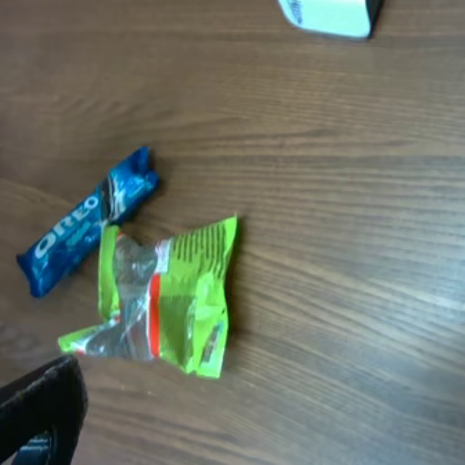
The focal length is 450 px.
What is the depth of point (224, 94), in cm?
46.6
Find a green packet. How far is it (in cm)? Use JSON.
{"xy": [162, 294], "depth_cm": 37.3}
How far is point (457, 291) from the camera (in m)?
0.344
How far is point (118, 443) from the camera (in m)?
0.435
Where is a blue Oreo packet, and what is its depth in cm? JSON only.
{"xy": [58, 252], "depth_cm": 46.0}
